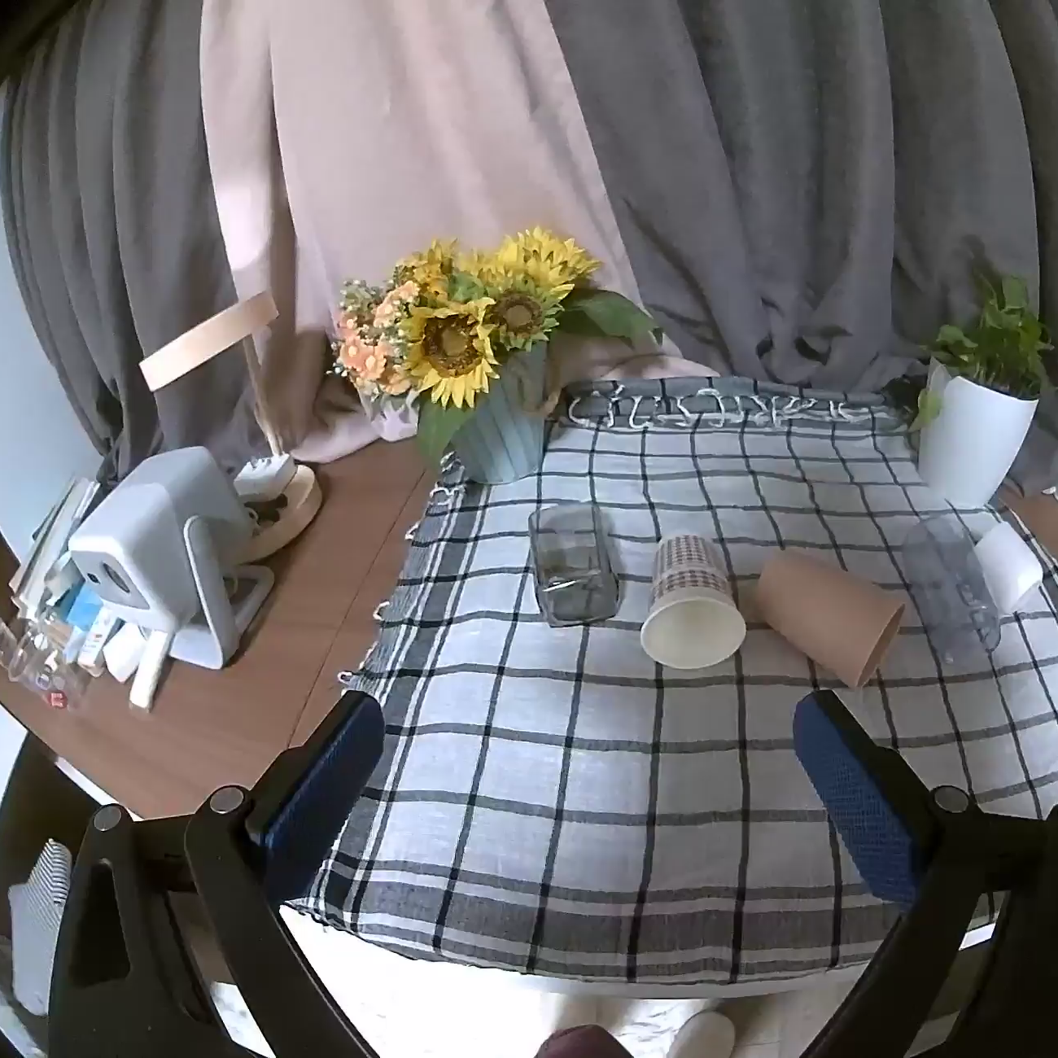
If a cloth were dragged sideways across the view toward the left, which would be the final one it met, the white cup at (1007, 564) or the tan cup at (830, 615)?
the tan cup
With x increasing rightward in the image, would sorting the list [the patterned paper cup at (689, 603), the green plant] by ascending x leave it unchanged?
yes
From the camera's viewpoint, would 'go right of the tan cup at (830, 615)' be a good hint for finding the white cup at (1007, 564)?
yes
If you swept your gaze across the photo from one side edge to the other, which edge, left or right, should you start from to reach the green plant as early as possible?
right
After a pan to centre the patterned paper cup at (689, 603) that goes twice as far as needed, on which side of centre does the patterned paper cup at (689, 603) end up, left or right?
left
